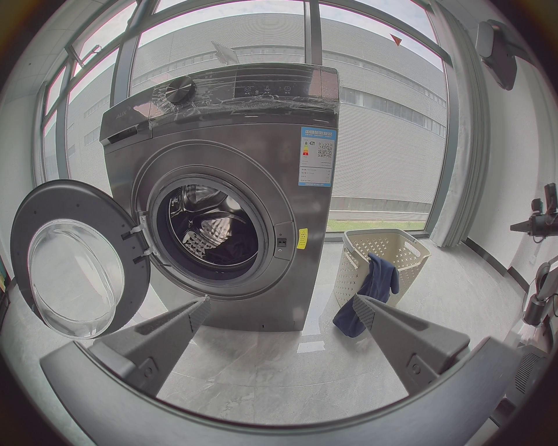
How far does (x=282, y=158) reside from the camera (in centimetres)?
26.5

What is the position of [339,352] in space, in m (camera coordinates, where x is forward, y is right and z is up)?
(0.460, 0.242, -0.520)

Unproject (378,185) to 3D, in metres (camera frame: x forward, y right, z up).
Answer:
(1.097, 0.831, 0.315)

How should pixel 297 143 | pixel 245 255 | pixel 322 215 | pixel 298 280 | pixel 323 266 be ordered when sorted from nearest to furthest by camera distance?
1. pixel 297 143
2. pixel 322 215
3. pixel 298 280
4. pixel 245 255
5. pixel 323 266

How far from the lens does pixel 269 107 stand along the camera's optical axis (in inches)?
8.62

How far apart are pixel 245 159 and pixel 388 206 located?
1.409m

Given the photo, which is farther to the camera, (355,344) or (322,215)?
(355,344)

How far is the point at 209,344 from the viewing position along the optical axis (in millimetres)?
477

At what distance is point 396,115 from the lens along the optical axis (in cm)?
84.4

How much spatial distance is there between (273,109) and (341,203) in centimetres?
107.4

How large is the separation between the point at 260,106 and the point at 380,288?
0.581 metres

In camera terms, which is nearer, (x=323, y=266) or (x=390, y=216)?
(x=323, y=266)

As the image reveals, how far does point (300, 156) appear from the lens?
263mm

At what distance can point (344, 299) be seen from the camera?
0.613 meters

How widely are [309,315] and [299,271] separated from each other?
0.401 m

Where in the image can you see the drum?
(212, 233)

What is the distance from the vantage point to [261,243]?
35.1 centimetres

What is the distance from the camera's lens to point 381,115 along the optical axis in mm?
858
